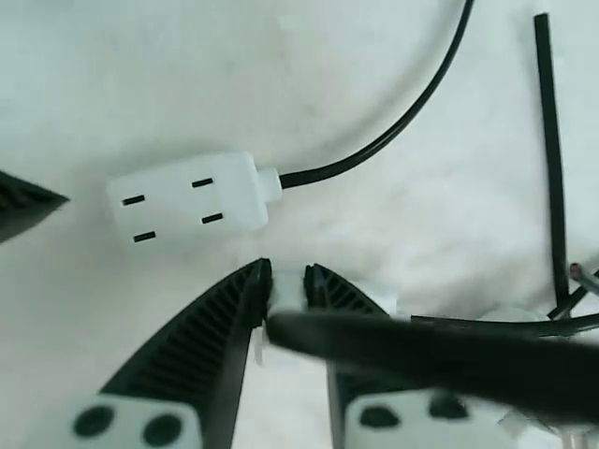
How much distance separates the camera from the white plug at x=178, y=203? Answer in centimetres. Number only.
13.0
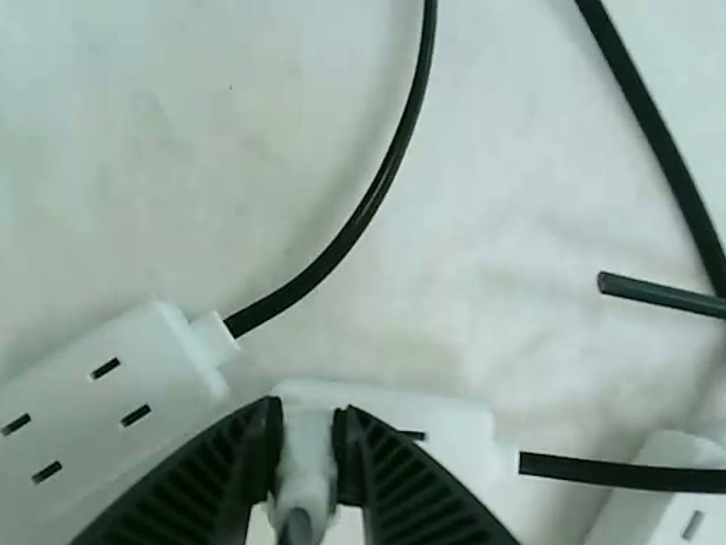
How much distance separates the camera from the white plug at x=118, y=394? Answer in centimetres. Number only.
13.6
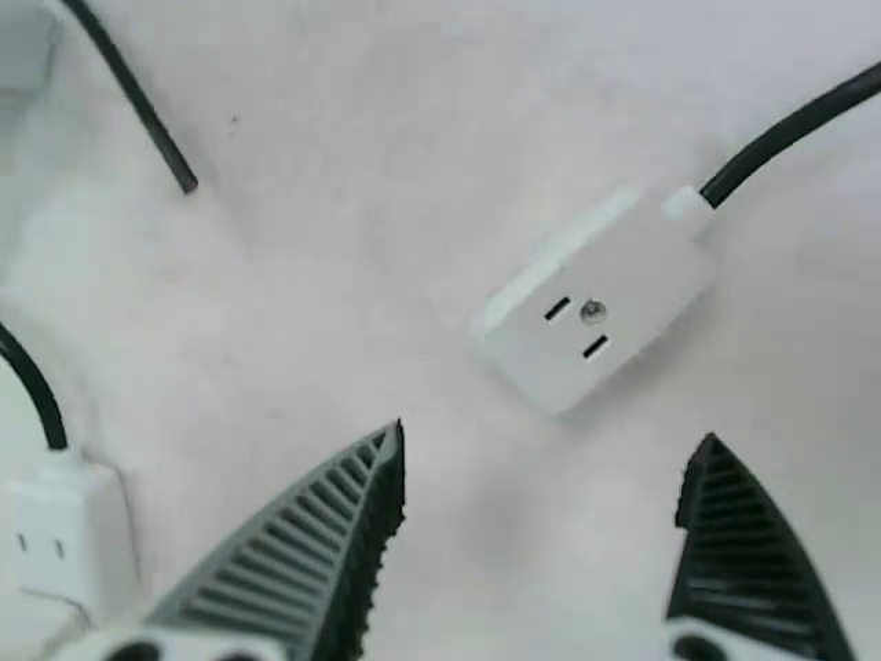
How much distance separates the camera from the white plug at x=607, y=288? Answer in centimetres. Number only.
13.7
